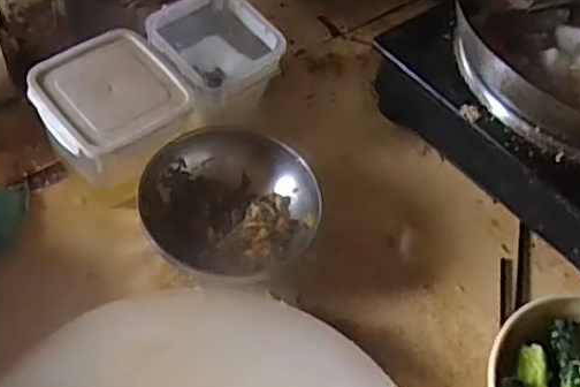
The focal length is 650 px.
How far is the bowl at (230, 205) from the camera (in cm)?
63.9
